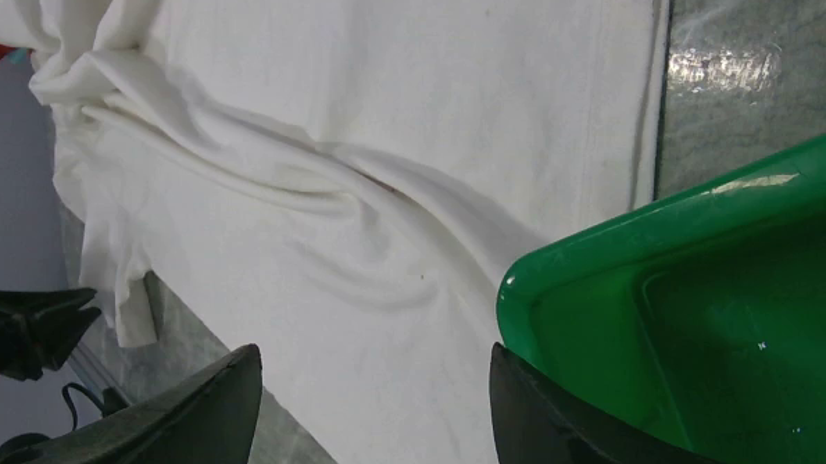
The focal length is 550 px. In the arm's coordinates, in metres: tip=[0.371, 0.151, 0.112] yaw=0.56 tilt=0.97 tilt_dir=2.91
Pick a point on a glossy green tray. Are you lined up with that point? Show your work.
Glossy green tray: pixel (676, 313)
Going straight down, the gripper lands at: (557, 293)
Offset right in the picture ≈ 0.045 m
Offset up in the picture ≈ 0.002 m
Picture right, in the arm's axes = (cos(yaw), sin(yaw)) = (cos(0.56), sin(0.56)) = (0.847, 0.531)
Picture up, in the arm's axes = (-sin(yaw), cos(yaw)) = (-0.531, 0.847)
Move = offset right × picture right + offset up × picture up = 0.045 × (0.847, 0.531) + 0.002 × (-0.531, 0.847) = (0.037, 0.026) m
New position = tip + move = (0.371, 0.151) + (0.037, 0.026) = (0.408, 0.177) m
Distance to move = √(0.037² + 0.026²) = 0.045 m
Lined up (within 0.02 m)? 0.045 ≥ 0.02, so no
